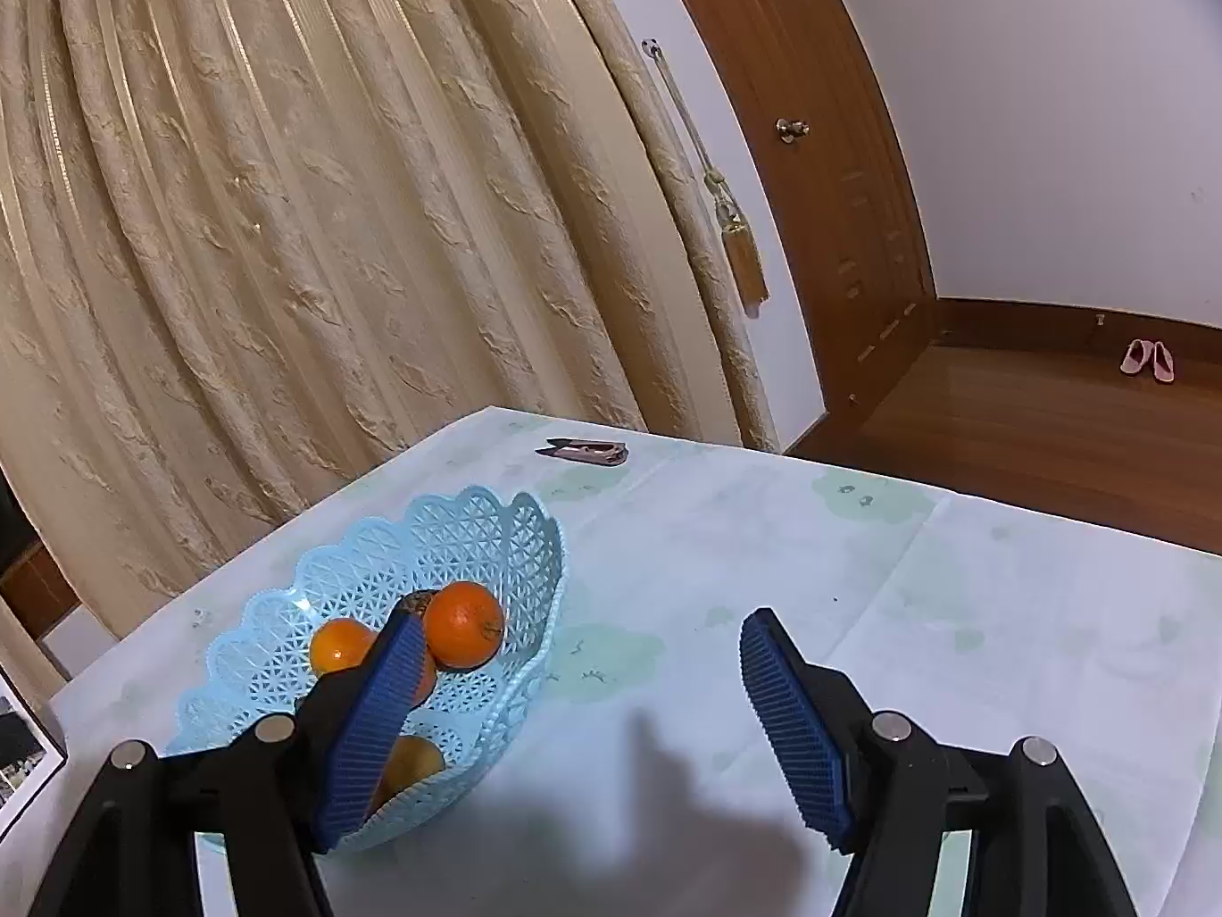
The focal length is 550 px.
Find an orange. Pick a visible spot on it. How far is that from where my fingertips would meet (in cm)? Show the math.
Where the fingertips would meet: pixel (582, 629), depth ≈ 12.9 cm
Orange: pixel (461, 616), depth ≈ 23.0 cm
Ahead = object depth − fingertip depth = 23.0 − 12.9 = 10.1 cm
Right of the fingertips ≈ -5.1 cm
Down from the fingertips ≈ 2.3 cm
Distance = √(ahead² + right² + down²) = √(10.1² + (-5.1)² + 2.3²) = 11.5 cm
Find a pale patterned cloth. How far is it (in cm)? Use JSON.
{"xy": [278, 185], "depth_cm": 54.5}
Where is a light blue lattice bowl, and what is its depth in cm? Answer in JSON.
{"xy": [447, 539], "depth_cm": 29.3}
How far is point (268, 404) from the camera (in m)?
0.700
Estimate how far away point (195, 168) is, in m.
0.541
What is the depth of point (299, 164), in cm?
63.6
